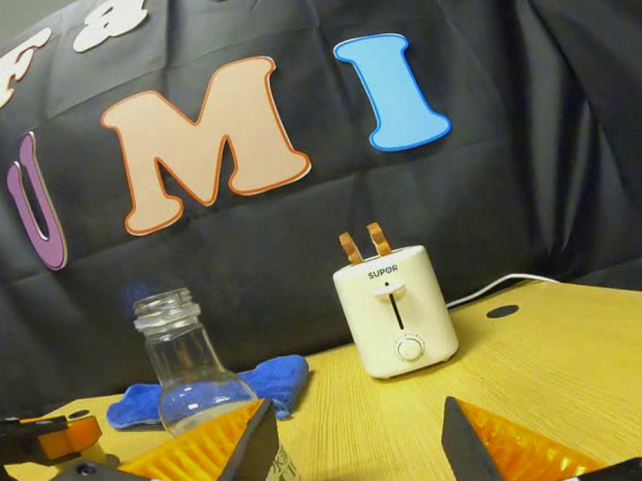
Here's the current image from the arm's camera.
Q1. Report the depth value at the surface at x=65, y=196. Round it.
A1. 63 cm

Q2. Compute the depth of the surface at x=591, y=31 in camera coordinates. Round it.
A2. 47 cm

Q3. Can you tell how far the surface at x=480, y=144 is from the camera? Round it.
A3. 62 cm

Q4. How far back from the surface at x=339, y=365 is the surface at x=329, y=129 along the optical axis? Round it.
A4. 10 cm

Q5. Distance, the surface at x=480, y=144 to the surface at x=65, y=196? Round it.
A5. 88 cm

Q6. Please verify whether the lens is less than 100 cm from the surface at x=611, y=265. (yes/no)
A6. yes

